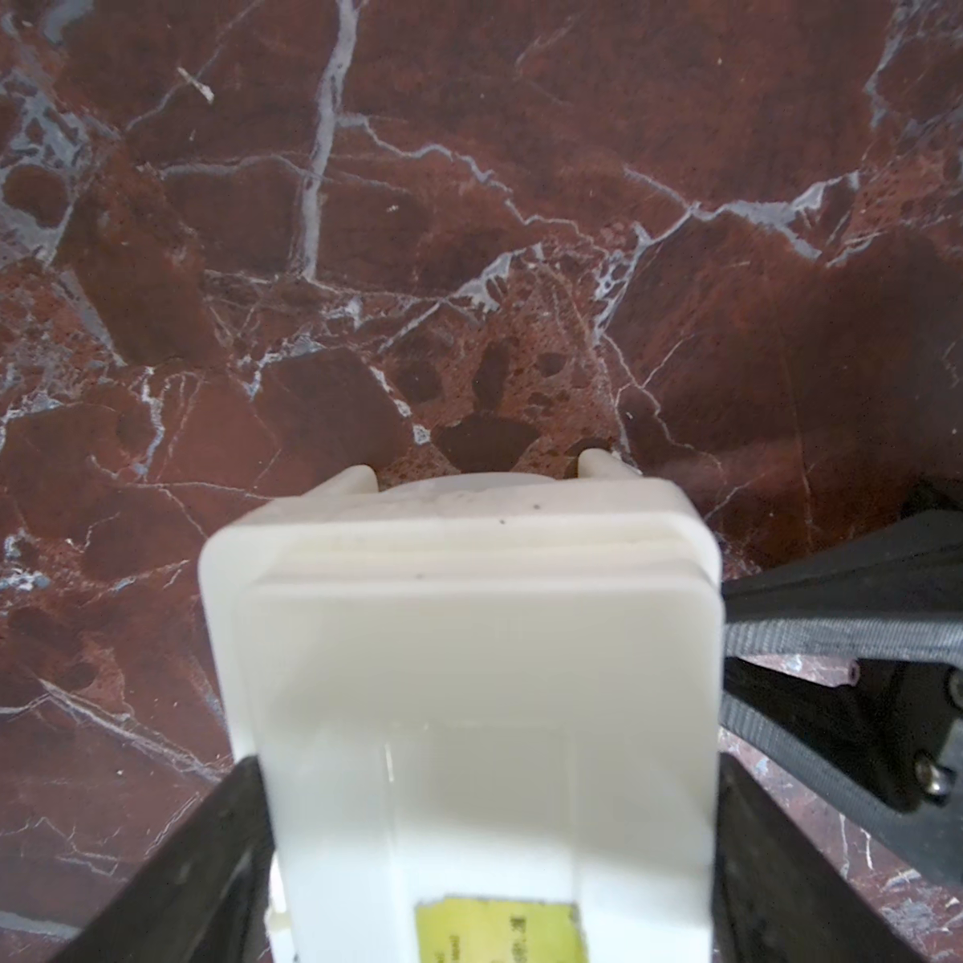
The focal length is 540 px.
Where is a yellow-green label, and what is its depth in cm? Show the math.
Pixel: (466, 931)
Edges: (417, 930), (580, 930)
Apparent span = 580 - 417 = 163 px
Real span ~ 2.6 cm
Depth = focal length * real span / apparent span = 540 * 2.6 / 163 = 8.6 cm
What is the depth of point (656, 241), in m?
0.158
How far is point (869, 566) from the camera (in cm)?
12.3
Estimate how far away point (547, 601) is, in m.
0.076
